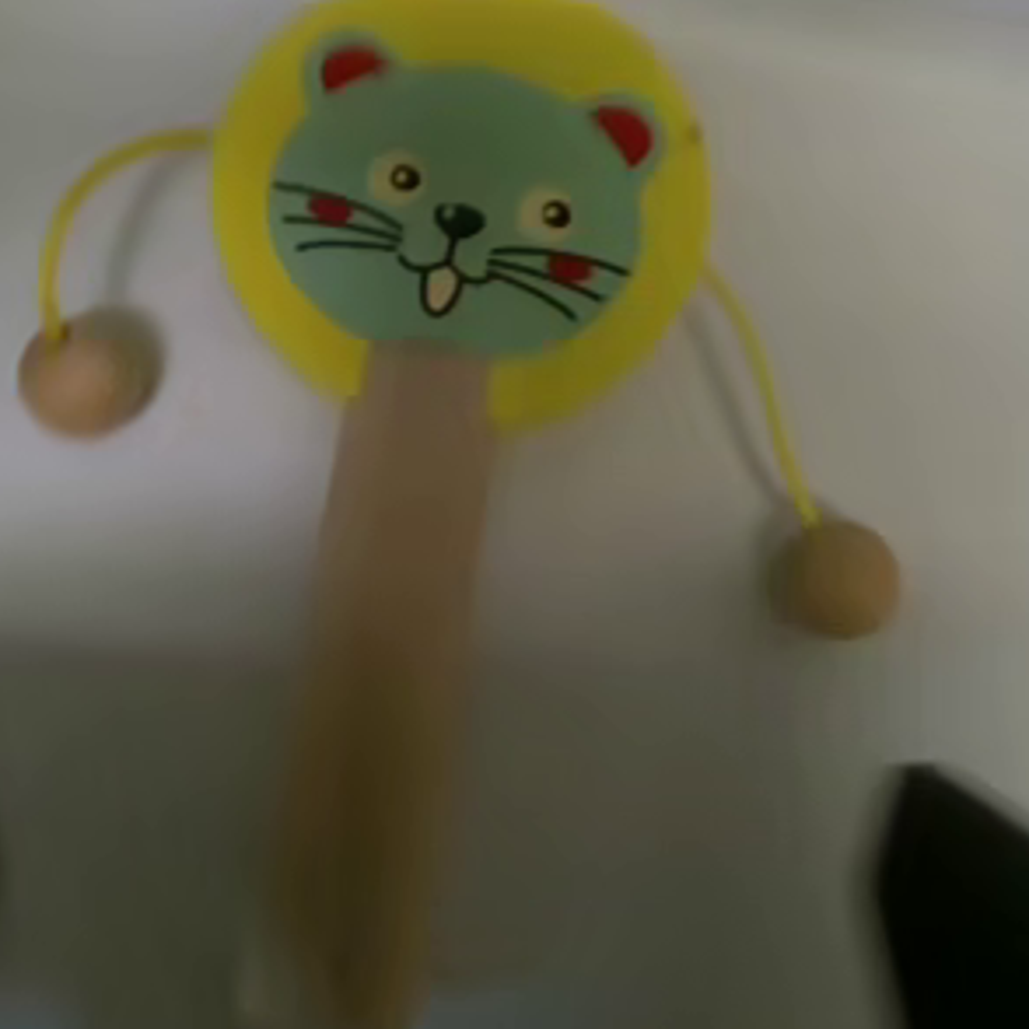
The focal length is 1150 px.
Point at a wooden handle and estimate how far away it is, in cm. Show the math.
Location: (404, 519)
Endpoints: (306, 680), (459, 703)
Apparent size = sqrt((459 - 306)^2 + (703 - 680)^2) = 155 px
Actual size ≈ 1.5 cm
Distance = focal length * actual size / apparent size = 1150 * 1.5 / 155 = 11.1 cm
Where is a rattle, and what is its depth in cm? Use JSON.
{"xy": [456, 145], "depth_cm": 12.4}
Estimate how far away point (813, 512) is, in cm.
12.6
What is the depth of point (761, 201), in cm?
13.8
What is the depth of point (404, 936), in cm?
10.1
